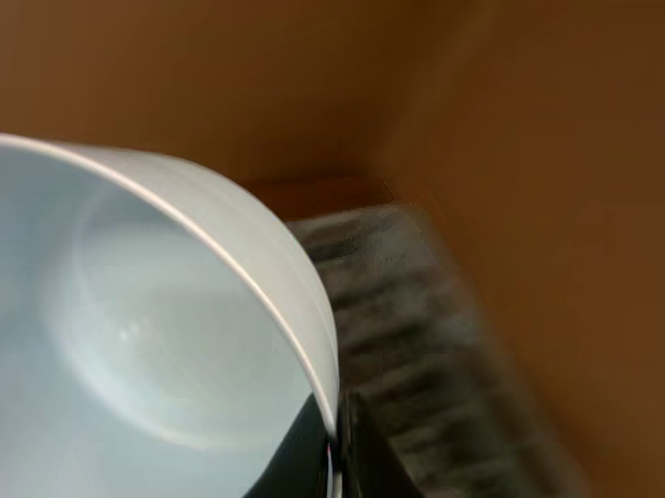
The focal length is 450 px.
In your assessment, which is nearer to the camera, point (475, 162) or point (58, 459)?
point (58, 459)

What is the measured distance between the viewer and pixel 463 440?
0.466m

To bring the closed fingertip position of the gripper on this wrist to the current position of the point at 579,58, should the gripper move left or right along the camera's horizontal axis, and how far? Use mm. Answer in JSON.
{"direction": "right", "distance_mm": 220}

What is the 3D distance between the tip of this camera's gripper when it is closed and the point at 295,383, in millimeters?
50

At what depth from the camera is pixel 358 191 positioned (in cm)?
64.6

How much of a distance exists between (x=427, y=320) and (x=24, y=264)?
18.32 inches

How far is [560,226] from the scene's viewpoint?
1.449 ft

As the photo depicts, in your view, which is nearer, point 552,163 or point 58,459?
point 58,459

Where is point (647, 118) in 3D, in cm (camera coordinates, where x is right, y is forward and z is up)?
(25.5, 35.8, 10.6)

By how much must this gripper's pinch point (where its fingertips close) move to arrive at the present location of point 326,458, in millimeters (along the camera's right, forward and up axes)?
(-1, -25, 2)

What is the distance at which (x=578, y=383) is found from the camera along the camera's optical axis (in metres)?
0.456

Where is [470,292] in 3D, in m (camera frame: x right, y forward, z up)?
(0.169, 0.551, -0.053)

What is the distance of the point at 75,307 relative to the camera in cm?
14.1

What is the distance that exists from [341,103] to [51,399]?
0.449 meters

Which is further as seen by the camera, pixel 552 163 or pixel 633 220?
pixel 552 163

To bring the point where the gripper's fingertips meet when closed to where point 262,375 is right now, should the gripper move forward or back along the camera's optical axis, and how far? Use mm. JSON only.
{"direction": "forward", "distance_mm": 51}

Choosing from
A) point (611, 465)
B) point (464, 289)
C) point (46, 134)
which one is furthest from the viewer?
point (464, 289)

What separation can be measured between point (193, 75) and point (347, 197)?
29.2cm

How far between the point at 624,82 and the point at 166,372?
410 millimetres

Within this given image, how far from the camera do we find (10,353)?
13.0 centimetres

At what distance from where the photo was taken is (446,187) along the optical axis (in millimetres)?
557

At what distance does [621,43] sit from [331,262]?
1.128 feet

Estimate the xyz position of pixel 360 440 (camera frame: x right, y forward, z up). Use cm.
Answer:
(0.4, 7.0, -3.0)

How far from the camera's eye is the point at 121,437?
13.9 cm

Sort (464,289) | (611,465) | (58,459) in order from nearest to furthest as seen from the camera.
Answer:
1. (58,459)
2. (611,465)
3. (464,289)

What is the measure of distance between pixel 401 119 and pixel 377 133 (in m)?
0.037

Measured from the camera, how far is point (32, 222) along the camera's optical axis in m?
0.123
